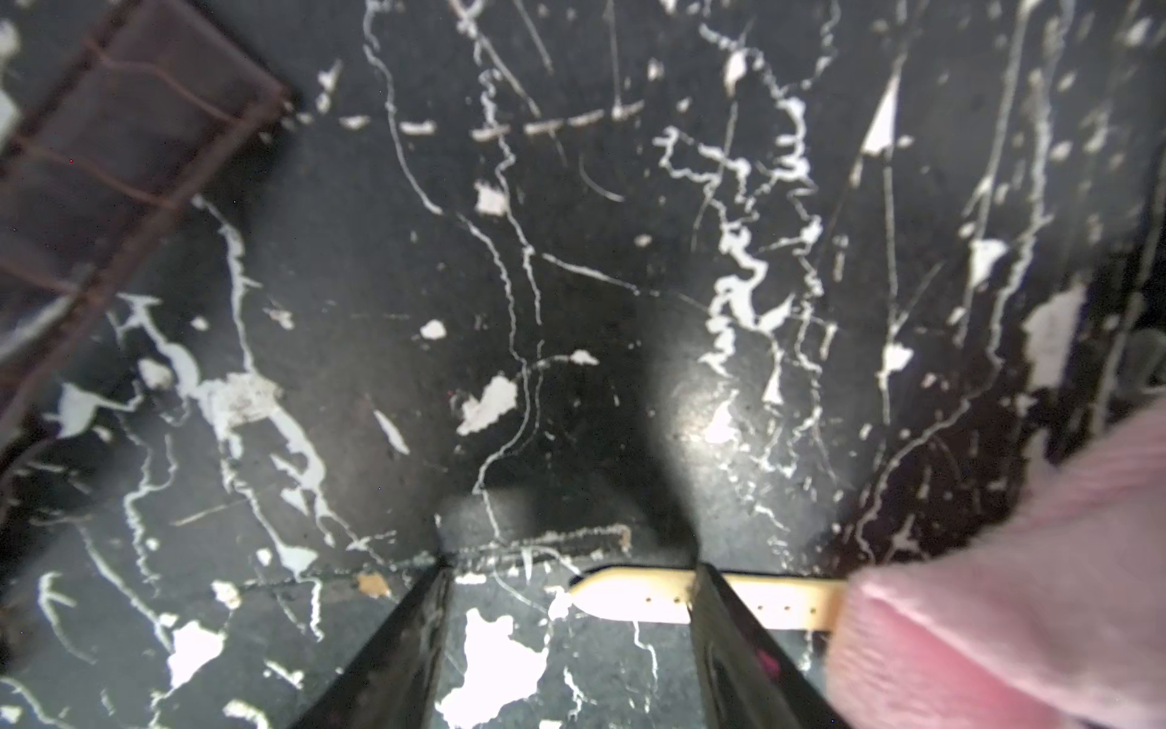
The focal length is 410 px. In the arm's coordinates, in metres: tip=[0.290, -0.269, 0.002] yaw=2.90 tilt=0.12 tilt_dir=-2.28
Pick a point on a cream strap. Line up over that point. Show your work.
Cream strap: at (637, 602)
Going straight down, the gripper lands at: (573, 565)
Gap right in the picture ≈ 0.016 m
Gap up in the picture ≈ -0.010 m
Picture right, in the arm's axes = (cos(yaw), sin(yaw)) = (cos(2.90), sin(2.90)) = (-0.971, 0.239)
Picture up, in the arm's axes = (-sin(yaw), cos(yaw)) = (-0.239, -0.971)
Move = gap right * picture right + gap up * picture up = 0.016 * (-0.971, 0.239) + (-0.010) * (-0.239, -0.971) = (-0.013, 0.014) m
Goal = tip + move = (0.290, -0.269) + (-0.013, 0.014) = (0.277, -0.255) m
Length of the move = sqrt((-0.013)^2 + 0.014^2) = 0.019 m
Lined up before moving (within 0.02 m)? 0.019 < 0.02, so yes
